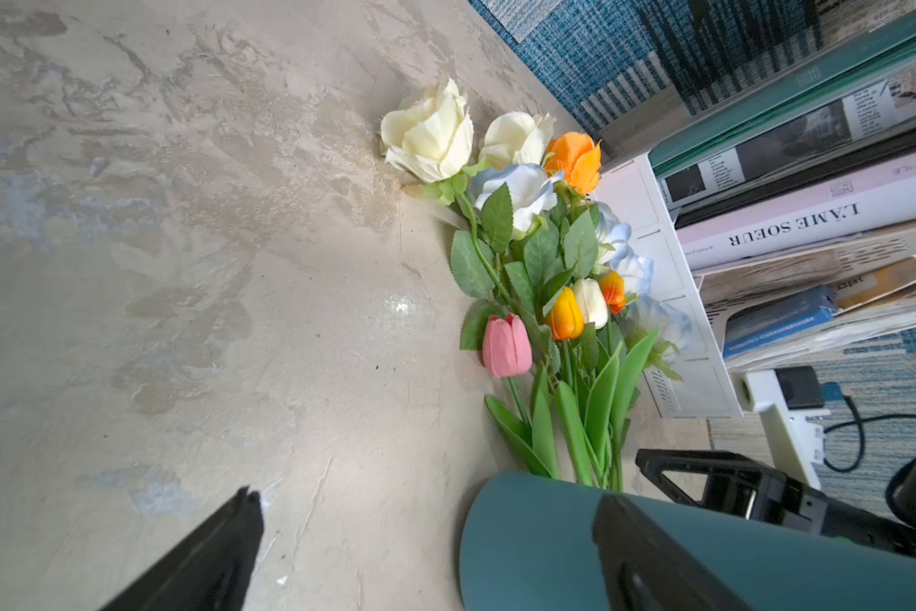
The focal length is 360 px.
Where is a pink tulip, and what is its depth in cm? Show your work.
Pixel: (507, 346)
Edge pixels: (482, 347), (529, 344)
Size in pixels = √((529 - 482)² + (347 - 344)²) = 47 px
Real size ≈ 3.4 cm
Depth = focal length × real size / size in pixels = 360 × 3.4 / 47 = 26.0 cm
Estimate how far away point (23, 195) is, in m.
0.14
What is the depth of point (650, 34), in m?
0.45
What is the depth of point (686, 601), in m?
0.06
